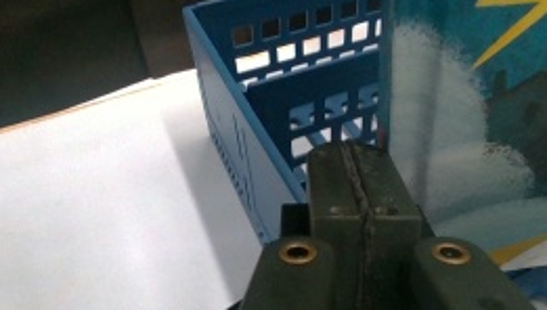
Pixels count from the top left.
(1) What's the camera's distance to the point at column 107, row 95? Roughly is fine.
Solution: ~115 centimeters
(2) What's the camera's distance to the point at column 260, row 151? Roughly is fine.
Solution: ~16 centimeters
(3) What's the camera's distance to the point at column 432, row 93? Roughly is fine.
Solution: ~9 centimeters
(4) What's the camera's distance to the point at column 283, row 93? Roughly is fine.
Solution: ~19 centimeters
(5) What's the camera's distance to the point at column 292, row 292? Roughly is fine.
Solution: ~6 centimeters
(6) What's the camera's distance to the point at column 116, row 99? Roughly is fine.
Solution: ~35 centimeters
